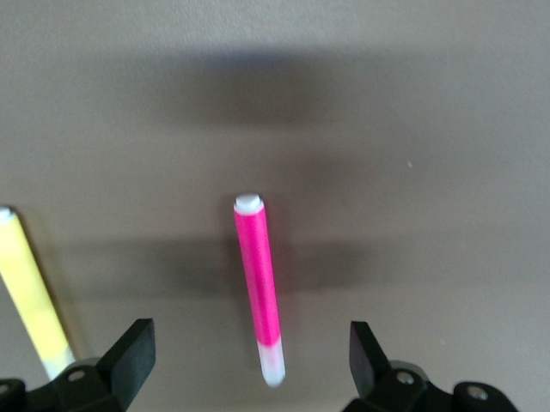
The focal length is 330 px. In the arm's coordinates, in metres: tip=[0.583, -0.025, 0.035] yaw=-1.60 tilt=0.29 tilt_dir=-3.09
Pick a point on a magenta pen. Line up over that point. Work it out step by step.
Magenta pen: pixel (259, 284)
Going straight down, the gripper lands at: (256, 292)
Error right in the picture ≈ 0.002 m
Error up in the picture ≈ 0.006 m
Picture right, in the arm's axes = (cos(yaw), sin(yaw)) = (cos(-1.60), sin(-1.60)) = (-0.029, -1.000)
Picture up, in the arm's axes = (-sin(yaw), cos(yaw)) = (1.000, -0.029)
Move = error right × picture right + error up × picture up = 0.002 × (-0.029, -1.000) + 0.006 × (1.000, -0.029) = (0.006, -0.002) m
Target = tip + move = (0.583, -0.025) + (0.006, -0.002) = (0.589, -0.027) m
Length of the move = √(0.006² + (-0.002)²) = 0.006 m
Lined up already (within 0.02 m)? 0.006 < 0.02, so yes
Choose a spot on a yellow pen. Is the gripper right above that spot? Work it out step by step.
Yellow pen: pixel (30, 297)
Going straight down, the gripper lands at: (256, 292)
Error right in the picture ≈ -0.127 m
Error up in the picture ≈ 0.000 m
Picture right, in the arm's axes = (cos(yaw), sin(yaw)) = (cos(-1.60), sin(-1.60)) = (-0.029, -1.000)
Picture up, in the arm's axes = (-sin(yaw), cos(yaw)) = (1.000, -0.029)
Move = error right × picture right + error up × picture up = -0.127 × (-0.029, -1.000) + 0.000 × (1.000, -0.029) = (0.004, 0.127) m
Target = tip + move = (0.583, -0.025) + (0.004, 0.127) = (0.587, 0.102) m
Length of the move = √(0.004² + 0.127²) = 0.127 m
Lined up (within 0.02 m)? 0.127 ≥ 0.02, so no
